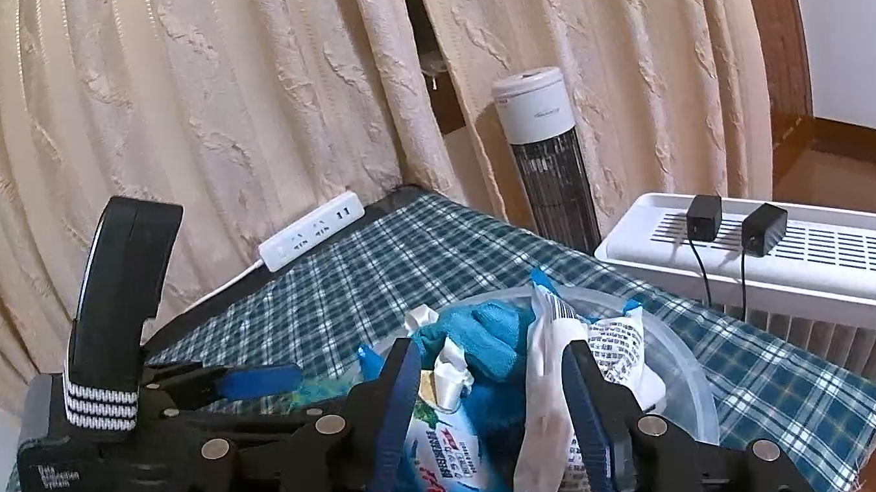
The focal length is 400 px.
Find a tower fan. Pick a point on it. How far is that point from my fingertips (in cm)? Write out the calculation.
Where the fingertips would meet: pixel (491, 355), depth ≈ 12.9 cm
Tower fan: pixel (532, 102), depth ≈ 57.4 cm
Ahead = object depth - fingertip depth = 57.4 - 12.9 = 44.5 cm
Right of the fingertips ≈ 6.5 cm
Down from the fingertips ≈ -25.1 cm
Straight-line distance = √(ahead² + right² + down²) = √(44.5² + 6.5² + (-25.1)²) = 51.5 cm
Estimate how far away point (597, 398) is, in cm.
8.7
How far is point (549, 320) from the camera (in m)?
0.17
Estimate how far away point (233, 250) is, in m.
0.56
